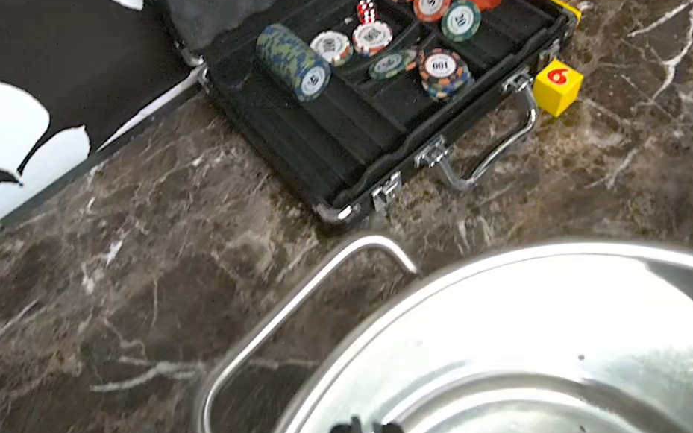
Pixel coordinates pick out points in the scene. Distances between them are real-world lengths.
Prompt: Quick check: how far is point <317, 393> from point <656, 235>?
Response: around 305 mm

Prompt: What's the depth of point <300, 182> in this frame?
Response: around 385 mm

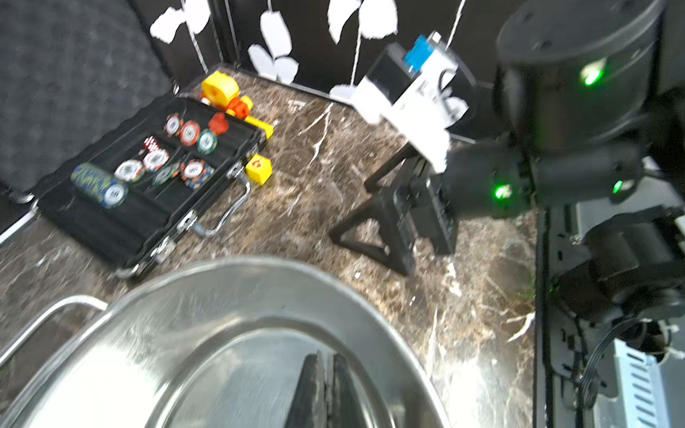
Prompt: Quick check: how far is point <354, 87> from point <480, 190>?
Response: around 504 mm

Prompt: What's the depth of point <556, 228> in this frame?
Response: around 433 mm

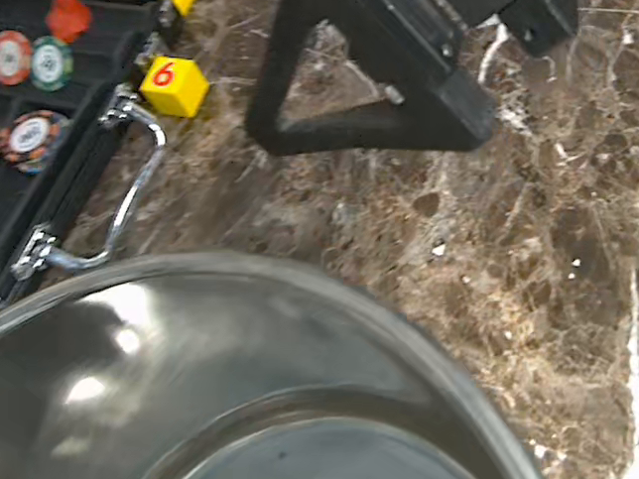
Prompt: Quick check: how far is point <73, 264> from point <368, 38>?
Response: around 330 mm

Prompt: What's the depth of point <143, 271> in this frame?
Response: around 238 mm

